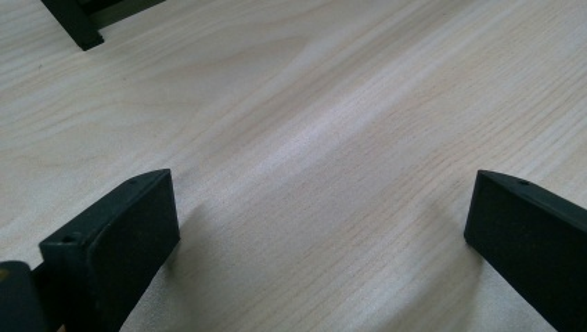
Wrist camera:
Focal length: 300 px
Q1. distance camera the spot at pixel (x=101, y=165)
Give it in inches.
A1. 5.8 in.

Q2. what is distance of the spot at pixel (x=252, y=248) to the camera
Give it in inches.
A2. 5.2 in.

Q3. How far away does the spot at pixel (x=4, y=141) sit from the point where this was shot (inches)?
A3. 6.0 in.

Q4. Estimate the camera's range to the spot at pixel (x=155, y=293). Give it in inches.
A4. 4.3 in.

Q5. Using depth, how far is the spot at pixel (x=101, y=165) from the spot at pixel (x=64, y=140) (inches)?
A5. 1.1 in.

